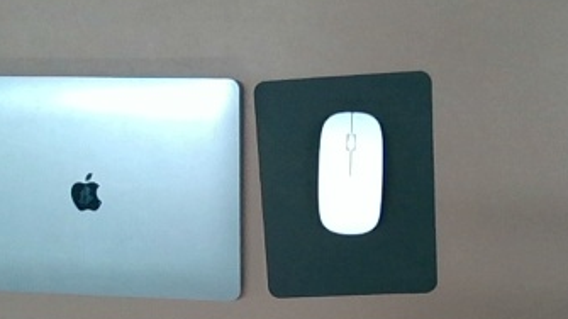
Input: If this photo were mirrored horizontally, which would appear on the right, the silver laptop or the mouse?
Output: The silver laptop
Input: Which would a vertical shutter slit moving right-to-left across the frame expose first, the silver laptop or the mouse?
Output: The mouse
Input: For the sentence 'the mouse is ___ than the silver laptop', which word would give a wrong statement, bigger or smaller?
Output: Bigger
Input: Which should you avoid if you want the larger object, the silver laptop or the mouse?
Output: The mouse
